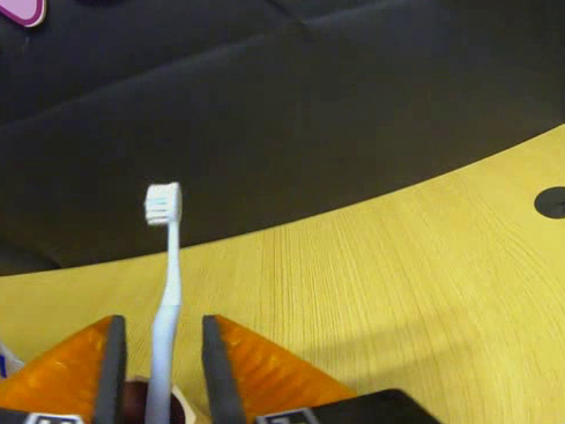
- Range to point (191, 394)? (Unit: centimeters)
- 23.6 centimeters
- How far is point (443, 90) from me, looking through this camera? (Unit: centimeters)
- 32.8 centimeters
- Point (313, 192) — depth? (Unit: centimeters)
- 39.2 centimeters
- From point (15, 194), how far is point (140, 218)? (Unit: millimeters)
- 157 millimeters
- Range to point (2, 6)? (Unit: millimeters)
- 208 millimeters
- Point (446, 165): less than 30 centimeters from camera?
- no
